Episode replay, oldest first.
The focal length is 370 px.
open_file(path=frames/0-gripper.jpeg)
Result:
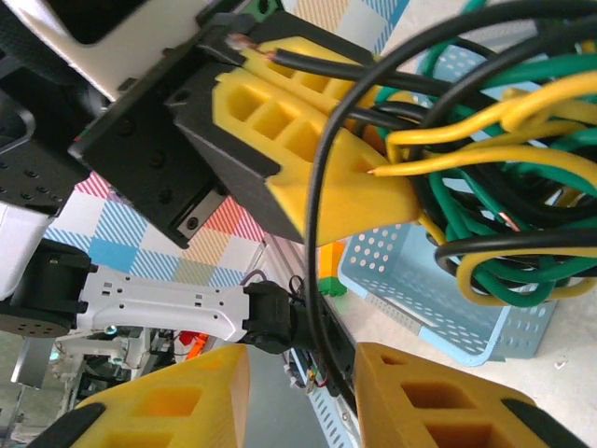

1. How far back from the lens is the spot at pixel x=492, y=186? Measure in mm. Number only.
76
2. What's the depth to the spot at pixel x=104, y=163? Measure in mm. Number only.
110
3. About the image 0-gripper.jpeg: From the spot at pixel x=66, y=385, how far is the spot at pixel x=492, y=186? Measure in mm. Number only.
4029
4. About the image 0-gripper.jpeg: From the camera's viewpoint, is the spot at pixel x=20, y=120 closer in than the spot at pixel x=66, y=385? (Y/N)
Y
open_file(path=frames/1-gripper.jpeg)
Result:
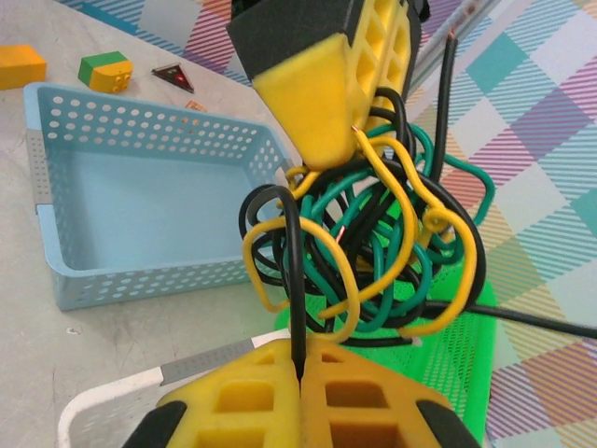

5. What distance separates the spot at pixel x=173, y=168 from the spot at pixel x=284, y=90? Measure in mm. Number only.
405
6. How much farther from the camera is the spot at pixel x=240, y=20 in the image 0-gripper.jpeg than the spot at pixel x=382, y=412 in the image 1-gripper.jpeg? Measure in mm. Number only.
58
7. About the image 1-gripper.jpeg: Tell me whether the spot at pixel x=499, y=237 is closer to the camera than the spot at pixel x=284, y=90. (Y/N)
N
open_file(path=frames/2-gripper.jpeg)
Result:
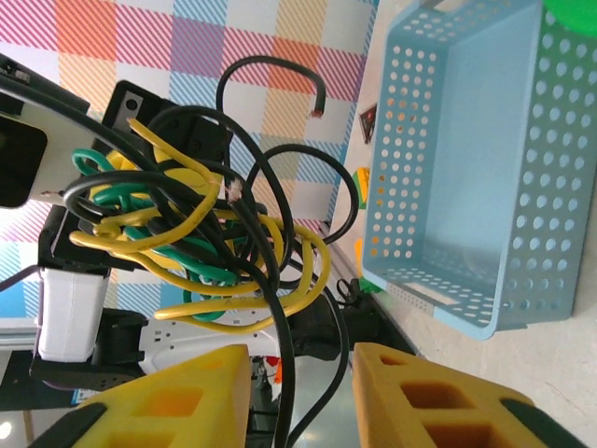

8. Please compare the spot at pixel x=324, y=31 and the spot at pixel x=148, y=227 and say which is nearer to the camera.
spot at pixel x=148, y=227
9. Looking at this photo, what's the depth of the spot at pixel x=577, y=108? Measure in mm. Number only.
252
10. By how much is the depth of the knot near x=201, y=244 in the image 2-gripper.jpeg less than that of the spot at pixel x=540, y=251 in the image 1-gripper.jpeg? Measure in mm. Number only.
448
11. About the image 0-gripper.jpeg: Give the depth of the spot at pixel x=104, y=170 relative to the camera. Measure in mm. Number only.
112
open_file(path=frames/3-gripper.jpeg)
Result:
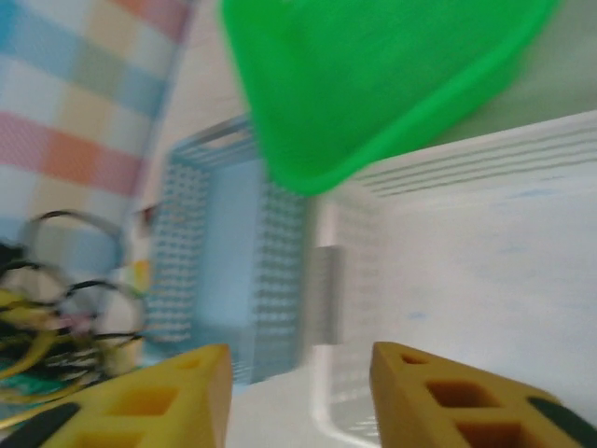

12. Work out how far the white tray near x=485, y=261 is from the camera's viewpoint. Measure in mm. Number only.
301
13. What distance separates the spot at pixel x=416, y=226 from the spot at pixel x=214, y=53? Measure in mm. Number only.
511
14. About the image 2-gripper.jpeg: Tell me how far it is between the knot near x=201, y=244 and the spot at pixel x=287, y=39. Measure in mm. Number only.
656
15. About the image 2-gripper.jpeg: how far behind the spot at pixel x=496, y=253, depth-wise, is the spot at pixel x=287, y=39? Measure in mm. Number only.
315
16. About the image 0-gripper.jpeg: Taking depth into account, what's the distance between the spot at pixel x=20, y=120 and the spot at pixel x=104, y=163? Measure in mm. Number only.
122
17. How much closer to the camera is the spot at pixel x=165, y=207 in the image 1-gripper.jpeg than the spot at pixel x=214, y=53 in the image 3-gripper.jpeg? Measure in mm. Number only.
214
